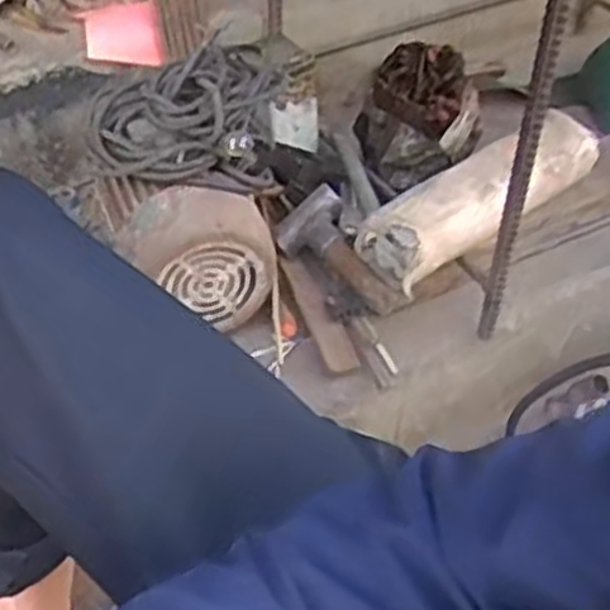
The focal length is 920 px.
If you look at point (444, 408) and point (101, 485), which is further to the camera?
point (444, 408)

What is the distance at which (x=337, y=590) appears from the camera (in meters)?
0.377

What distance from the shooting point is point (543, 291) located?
1.124 metres

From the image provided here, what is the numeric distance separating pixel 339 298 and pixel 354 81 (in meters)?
0.556

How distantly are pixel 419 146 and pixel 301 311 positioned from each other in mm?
254

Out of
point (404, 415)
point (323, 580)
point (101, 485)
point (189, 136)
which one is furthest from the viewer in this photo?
point (404, 415)

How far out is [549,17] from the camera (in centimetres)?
149.4

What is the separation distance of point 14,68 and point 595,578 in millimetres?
1085

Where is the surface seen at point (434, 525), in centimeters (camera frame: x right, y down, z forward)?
(5.3, 9.1, 37.7)

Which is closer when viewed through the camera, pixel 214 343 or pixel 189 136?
pixel 214 343

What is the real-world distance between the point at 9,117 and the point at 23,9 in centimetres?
19.7

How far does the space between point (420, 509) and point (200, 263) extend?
0.641 metres

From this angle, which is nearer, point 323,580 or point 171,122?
point 323,580

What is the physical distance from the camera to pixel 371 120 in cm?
120.9

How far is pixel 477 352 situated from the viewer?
111.1cm

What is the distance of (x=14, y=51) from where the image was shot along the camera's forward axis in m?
1.225

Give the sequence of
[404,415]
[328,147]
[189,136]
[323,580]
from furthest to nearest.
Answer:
1. [328,147]
2. [404,415]
3. [189,136]
4. [323,580]

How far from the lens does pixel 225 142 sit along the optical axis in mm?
966

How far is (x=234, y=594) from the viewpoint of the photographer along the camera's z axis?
0.384 m

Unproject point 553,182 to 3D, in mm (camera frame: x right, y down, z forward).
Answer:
(300, -147, 1133)

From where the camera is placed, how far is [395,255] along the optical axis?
99.9 centimetres

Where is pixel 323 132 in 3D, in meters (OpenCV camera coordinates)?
(0.025, -0.236, 1.276)

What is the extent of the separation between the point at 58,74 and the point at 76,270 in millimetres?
785
